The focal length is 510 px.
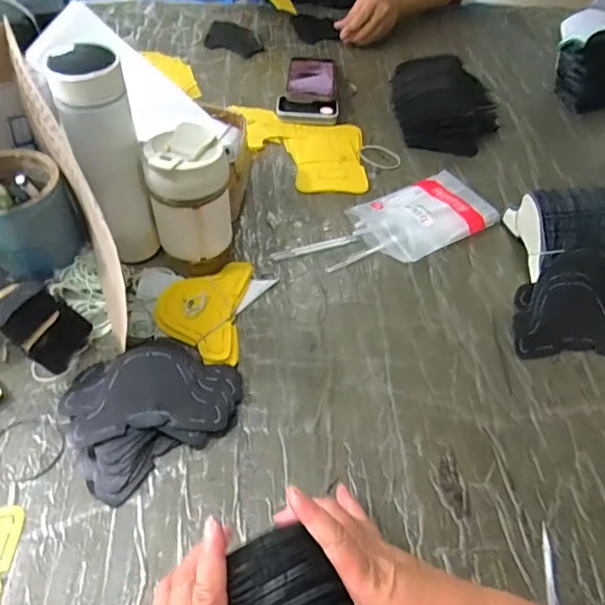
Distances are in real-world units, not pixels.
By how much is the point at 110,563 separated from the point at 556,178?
0.708 meters

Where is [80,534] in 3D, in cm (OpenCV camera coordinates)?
(-17.8, 18.6, 41.2)

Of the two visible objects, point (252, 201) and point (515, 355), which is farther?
point (252, 201)

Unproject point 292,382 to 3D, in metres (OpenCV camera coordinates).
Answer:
(-0.010, 0.080, 0.510)

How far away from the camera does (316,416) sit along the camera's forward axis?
1.599 ft

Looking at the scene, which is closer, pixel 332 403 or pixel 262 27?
pixel 332 403

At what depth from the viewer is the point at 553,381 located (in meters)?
0.520

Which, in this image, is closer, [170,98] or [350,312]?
[350,312]

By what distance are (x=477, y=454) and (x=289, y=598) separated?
0.236 meters

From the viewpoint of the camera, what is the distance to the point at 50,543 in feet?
1.335

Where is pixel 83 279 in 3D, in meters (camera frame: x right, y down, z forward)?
(-0.241, -0.025, 0.567)

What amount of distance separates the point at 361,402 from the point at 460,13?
900 millimetres

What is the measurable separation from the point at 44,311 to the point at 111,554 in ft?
0.710

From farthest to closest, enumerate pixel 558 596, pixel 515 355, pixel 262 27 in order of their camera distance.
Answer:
pixel 262 27, pixel 515 355, pixel 558 596

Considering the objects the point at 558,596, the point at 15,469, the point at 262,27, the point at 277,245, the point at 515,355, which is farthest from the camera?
the point at 262,27

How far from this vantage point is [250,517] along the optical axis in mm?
426

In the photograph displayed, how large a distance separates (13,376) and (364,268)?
38.9 cm

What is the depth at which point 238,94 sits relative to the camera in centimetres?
83.1

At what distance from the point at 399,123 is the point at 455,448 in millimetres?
502

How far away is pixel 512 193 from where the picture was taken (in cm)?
70.1

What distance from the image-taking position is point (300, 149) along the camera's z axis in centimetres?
73.7

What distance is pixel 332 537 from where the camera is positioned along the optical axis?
326 mm

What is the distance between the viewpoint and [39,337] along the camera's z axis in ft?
1.532
